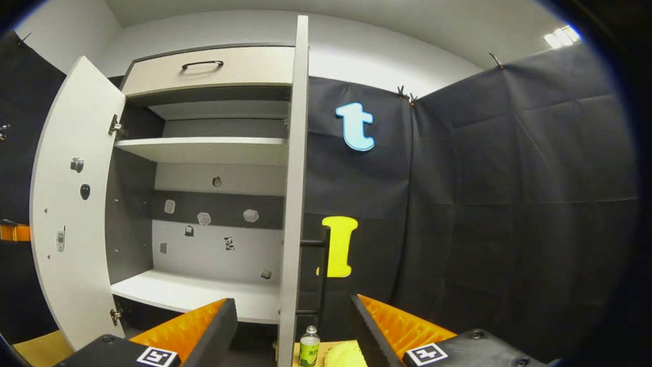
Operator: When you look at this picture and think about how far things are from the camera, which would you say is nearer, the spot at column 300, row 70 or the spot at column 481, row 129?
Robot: spot at column 300, row 70
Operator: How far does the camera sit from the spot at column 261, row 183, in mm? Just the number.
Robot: 664
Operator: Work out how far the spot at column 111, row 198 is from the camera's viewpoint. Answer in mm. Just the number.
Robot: 361
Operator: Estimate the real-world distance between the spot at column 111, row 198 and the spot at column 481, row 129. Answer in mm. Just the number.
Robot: 1198
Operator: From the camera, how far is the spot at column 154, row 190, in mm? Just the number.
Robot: 570
